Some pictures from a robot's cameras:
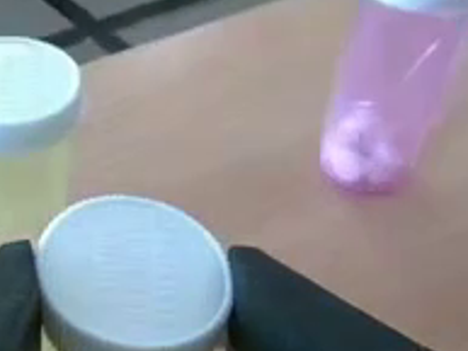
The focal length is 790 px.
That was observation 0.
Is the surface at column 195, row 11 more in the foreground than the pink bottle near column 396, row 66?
No.
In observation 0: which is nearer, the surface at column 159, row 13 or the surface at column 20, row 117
From the camera's viewpoint, the closer of the surface at column 159, row 13 and the surface at column 20, row 117 is the surface at column 20, row 117.
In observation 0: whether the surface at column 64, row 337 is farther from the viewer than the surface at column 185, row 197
No.
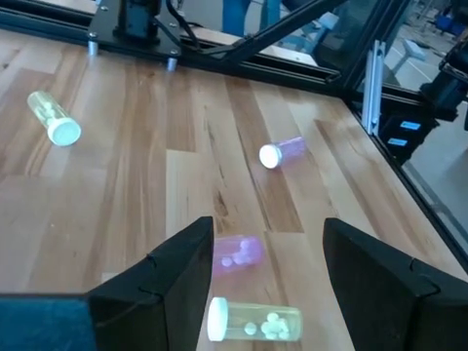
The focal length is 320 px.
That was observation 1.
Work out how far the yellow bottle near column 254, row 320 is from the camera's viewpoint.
The camera depth at the yellow bottle near column 254, row 320 is 21.1 cm.
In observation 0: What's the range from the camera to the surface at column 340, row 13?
The surface at column 340, row 13 lies at roughly 29.2 cm from the camera.
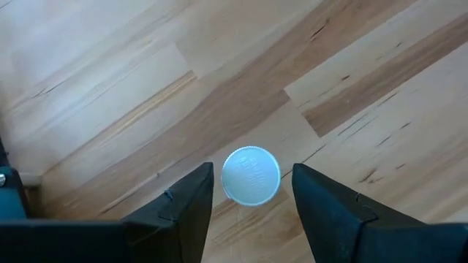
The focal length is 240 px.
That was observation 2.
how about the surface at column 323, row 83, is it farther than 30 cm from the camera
No.
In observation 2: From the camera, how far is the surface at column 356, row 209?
Seen from the camera, the surface at column 356, row 209 lies at a depth of 6.5 cm.
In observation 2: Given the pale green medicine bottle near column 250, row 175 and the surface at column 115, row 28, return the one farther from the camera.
Measured from the camera, the farther of the pale green medicine bottle near column 250, row 175 and the surface at column 115, row 28 is the surface at column 115, row 28.
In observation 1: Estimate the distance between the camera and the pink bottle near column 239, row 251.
The pink bottle near column 239, row 251 is at a depth of 24.3 cm.
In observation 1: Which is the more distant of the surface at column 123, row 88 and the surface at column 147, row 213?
Of the pair the surface at column 123, row 88 and the surface at column 147, row 213, the one farther out is the surface at column 123, row 88.
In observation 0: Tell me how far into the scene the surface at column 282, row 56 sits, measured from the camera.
The surface at column 282, row 56 appears at a camera distance of 26.2 cm.
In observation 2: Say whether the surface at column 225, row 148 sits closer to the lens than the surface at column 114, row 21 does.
Yes.
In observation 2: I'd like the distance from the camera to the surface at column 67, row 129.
The surface at column 67, row 129 has a depth from the camera of 18.7 cm.
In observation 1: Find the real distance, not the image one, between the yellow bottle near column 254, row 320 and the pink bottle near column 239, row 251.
A string stretched from the yellow bottle near column 254, row 320 to the pink bottle near column 239, row 251 would measure 5.2 cm.
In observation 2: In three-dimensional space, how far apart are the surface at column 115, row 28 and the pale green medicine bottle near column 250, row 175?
The surface at column 115, row 28 and the pale green medicine bottle near column 250, row 175 are 18.1 cm apart.
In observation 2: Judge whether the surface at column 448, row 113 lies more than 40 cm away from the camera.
No.
